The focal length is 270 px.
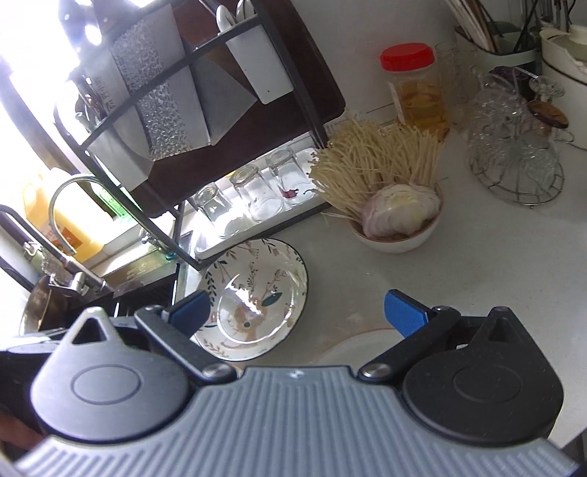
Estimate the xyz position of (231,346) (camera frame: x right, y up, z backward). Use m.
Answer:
(-0.088, -0.162, -0.329)

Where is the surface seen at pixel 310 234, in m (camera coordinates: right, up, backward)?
(0.020, -0.014, -0.406)

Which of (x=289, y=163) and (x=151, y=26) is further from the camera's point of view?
(x=289, y=163)

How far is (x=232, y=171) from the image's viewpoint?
43.5 cm

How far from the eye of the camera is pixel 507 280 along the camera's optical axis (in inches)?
9.39

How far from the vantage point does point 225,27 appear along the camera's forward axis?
9.39 inches

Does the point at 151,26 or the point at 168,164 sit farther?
the point at 168,164

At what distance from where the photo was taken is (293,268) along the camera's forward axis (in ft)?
1.209

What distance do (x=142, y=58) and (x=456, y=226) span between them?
434 mm

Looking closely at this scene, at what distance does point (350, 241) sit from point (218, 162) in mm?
235

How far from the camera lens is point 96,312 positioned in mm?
71

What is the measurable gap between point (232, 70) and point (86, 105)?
19.5cm

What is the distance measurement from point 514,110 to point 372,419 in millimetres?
343

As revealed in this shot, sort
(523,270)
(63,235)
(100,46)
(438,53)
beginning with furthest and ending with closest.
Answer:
1. (63,235)
2. (438,53)
3. (523,270)
4. (100,46)

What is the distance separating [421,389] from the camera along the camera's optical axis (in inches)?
1.80

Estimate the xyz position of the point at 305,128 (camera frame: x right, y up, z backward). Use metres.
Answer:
(0.012, 0.144, -0.388)

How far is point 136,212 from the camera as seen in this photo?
34.9cm

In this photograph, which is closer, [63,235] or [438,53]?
[438,53]

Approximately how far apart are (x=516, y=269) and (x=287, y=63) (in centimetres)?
35.9

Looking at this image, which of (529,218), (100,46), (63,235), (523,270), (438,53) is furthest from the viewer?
(63,235)

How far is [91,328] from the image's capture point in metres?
0.067

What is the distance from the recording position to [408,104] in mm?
392

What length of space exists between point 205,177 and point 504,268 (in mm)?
453
